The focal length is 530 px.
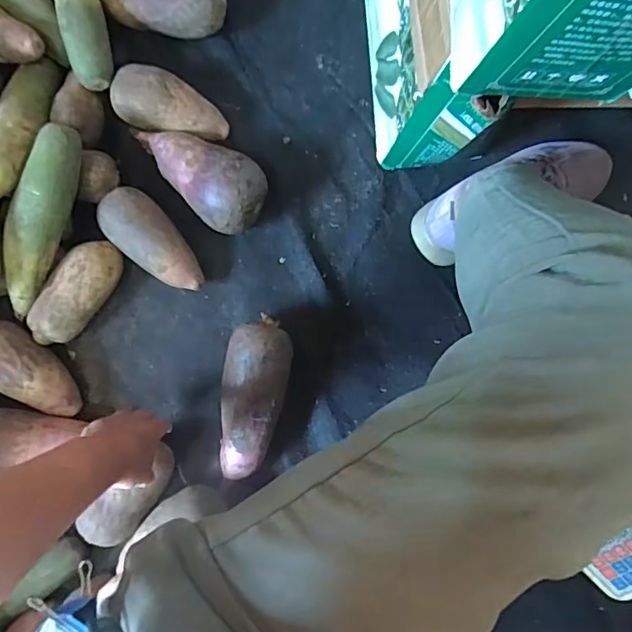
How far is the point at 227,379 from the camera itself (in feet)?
1.97

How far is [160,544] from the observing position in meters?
0.31

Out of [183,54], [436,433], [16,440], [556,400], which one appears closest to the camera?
[556,400]

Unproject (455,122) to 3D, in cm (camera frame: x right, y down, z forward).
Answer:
(12.8, -17.7, 48.2)

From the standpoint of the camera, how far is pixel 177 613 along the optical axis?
28.0 cm

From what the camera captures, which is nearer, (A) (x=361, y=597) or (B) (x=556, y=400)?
(B) (x=556, y=400)

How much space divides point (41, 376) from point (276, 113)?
426mm

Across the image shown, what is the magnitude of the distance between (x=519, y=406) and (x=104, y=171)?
1.854ft

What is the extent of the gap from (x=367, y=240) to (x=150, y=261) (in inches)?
10.44

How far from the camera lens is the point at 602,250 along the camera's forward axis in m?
0.26

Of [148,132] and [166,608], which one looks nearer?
[166,608]

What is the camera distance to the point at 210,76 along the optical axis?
0.67 m

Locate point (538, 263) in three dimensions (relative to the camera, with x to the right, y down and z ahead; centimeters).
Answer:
(11.9, -2.8, 28.0)

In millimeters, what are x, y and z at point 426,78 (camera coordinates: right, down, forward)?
(100, -215, 475)

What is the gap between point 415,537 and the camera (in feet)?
0.82

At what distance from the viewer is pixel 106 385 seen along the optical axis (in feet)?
2.15

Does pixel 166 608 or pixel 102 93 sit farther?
pixel 102 93

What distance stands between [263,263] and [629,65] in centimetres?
42.5

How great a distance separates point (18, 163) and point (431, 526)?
567 millimetres

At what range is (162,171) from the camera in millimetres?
635

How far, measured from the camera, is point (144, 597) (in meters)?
0.29

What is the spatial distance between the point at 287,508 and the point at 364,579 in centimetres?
5.5

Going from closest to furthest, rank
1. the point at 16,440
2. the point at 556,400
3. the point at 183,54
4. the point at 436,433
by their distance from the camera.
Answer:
1. the point at 556,400
2. the point at 436,433
3. the point at 16,440
4. the point at 183,54
